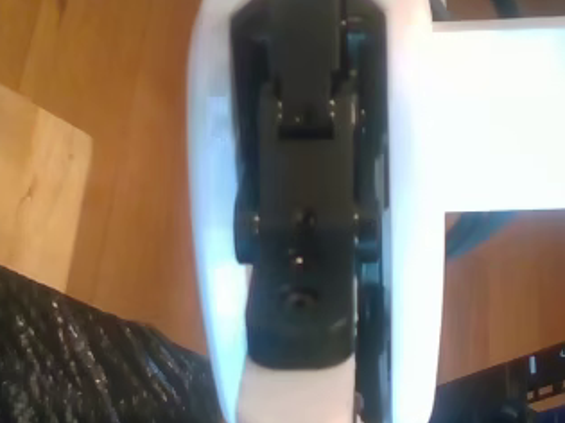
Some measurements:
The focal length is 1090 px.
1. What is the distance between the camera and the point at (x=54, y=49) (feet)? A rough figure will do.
I'd estimate 6 feet.
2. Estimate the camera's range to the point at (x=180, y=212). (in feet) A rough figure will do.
Close to 6 feet.
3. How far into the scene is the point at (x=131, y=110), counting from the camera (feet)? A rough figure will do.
6 feet from the camera.
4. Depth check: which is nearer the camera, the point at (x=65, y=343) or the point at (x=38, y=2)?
The point at (x=65, y=343) sits closer.
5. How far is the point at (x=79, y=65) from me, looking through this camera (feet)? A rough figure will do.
6 feet, roughly.
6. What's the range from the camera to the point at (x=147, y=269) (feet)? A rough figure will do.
6 feet from the camera.
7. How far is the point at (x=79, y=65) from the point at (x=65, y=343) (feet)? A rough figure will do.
Estimated: 4 feet.
